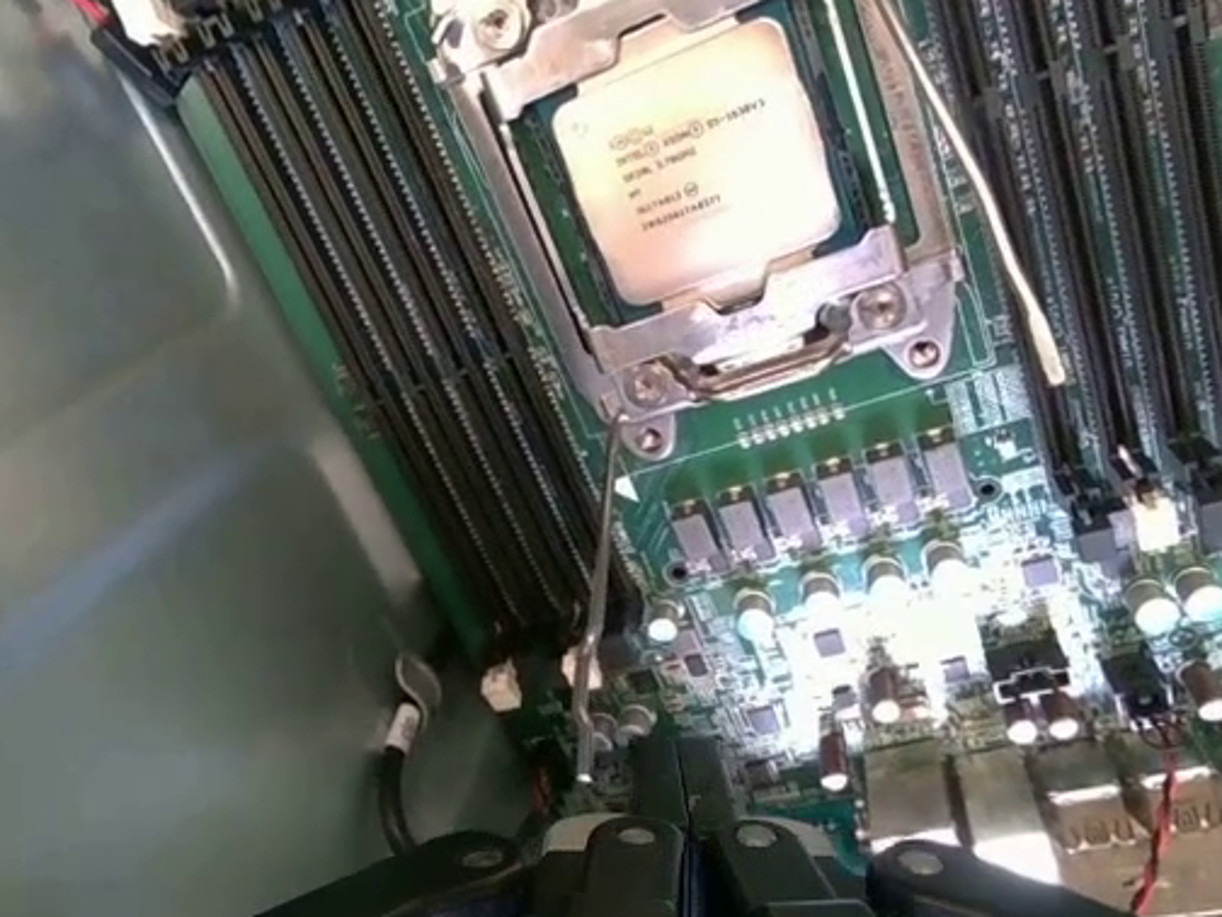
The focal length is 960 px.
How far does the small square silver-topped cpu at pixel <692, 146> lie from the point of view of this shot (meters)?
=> 0.164 meters.
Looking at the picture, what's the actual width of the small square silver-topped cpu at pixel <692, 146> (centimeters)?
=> 4.3 centimeters.
